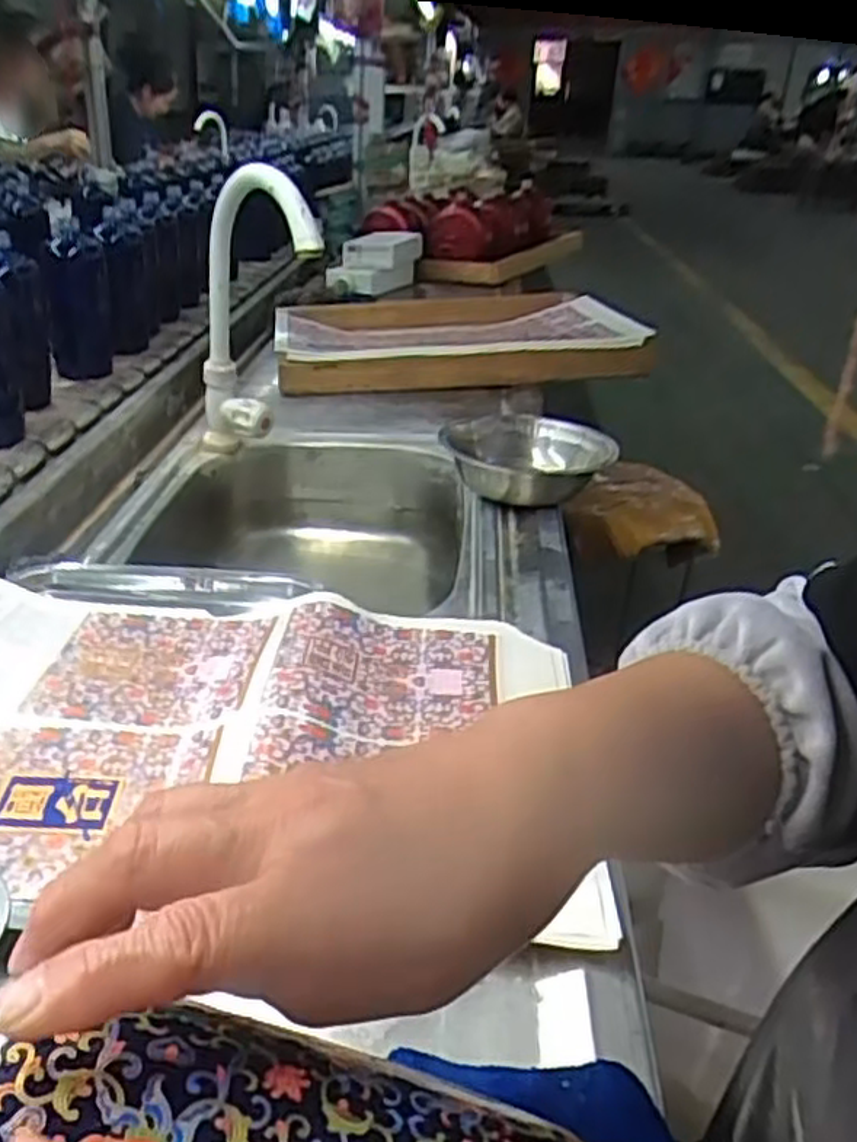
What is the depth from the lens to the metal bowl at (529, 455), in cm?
86.5
